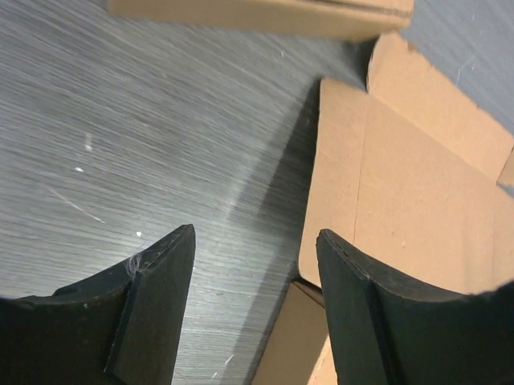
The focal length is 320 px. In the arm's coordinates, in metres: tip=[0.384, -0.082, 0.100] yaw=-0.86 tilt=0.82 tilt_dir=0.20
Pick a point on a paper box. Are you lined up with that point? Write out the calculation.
Paper box: at (411, 160)
Going straight down, the gripper lands at: (195, 196)
Offset right in the picture ~ 0.217 m
Offset up in the picture ~ 0.020 m
Picture right, in the arm's axes = (cos(yaw), sin(yaw)) = (cos(-0.86), sin(-0.86)) = (0.652, -0.758)
Picture up, in the arm's axes = (-sin(yaw), cos(yaw)) = (0.758, 0.652)
Move = offset right * picture right + offset up * picture up = 0.217 * (0.652, -0.758) + 0.020 * (0.758, 0.652) = (0.157, -0.151) m
New position = tip + move = (0.384, -0.082) + (0.157, -0.151) = (0.541, -0.233) m
Distance to move = sqrt(0.157**2 + (-0.151)**2) = 0.218 m
Lined up (within 0.02 m)? 0.218 >= 0.02, so no
